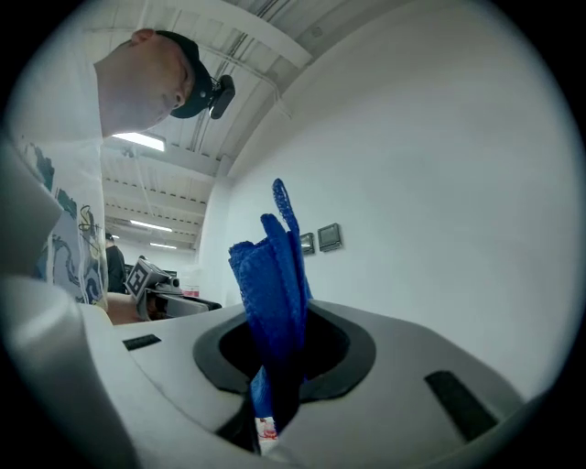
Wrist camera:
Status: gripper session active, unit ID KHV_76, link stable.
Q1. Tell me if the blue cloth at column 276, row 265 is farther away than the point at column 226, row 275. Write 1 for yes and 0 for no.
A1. 0

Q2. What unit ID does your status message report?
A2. KHV_76

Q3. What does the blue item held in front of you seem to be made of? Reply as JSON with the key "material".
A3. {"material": "fabric"}

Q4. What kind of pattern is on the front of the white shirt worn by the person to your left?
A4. Colourful printed graphics

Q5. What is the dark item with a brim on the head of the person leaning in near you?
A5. It is a black cap.

